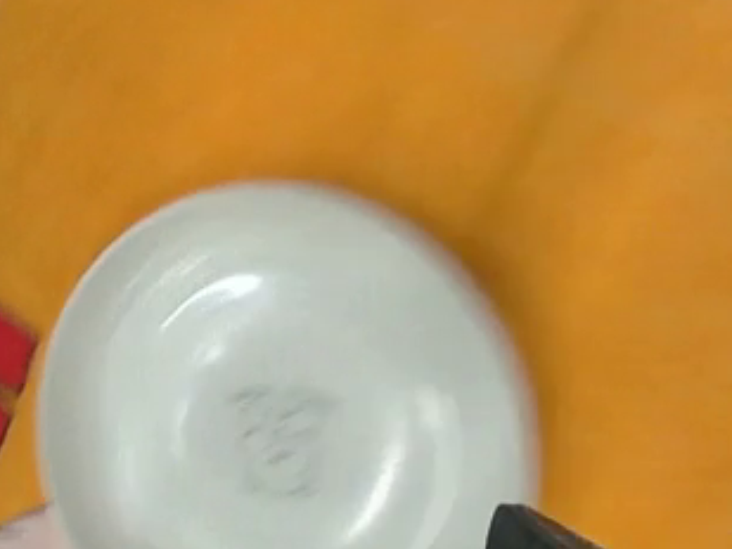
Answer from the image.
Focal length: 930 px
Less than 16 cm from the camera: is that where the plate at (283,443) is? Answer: no
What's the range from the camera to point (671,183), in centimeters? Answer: 32.6 cm
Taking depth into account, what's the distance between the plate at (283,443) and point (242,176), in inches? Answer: 4.2 in
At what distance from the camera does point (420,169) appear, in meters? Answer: 0.347 m
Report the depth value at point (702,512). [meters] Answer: 0.324 m
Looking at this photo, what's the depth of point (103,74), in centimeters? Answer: 38.0 cm
